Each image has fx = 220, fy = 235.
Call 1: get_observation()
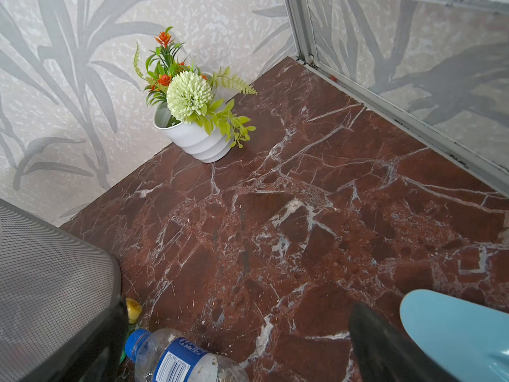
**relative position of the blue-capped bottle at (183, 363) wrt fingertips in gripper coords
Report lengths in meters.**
left: 0.051, down: 0.164, forward: 0.064

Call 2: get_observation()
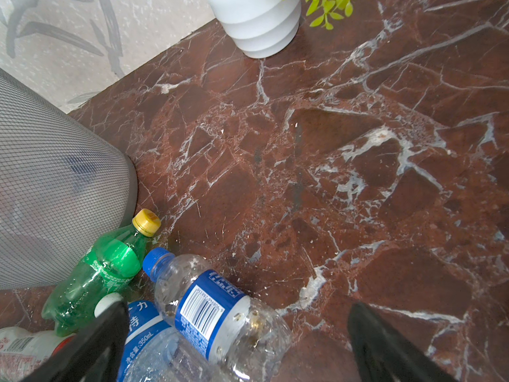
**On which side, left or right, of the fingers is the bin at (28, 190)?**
left

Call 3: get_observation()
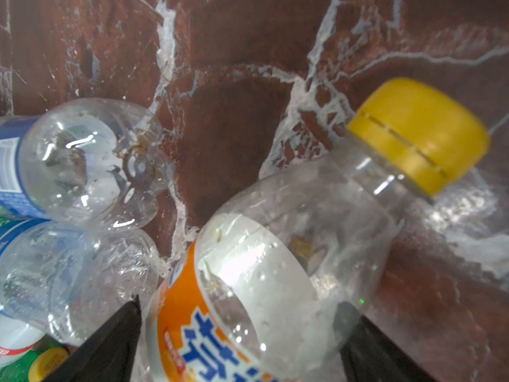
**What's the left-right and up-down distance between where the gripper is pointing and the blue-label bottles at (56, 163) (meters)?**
left: 0.074, up: 0.053

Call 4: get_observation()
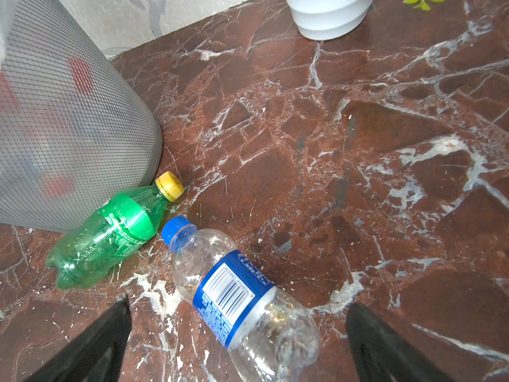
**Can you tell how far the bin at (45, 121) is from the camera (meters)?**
0.199

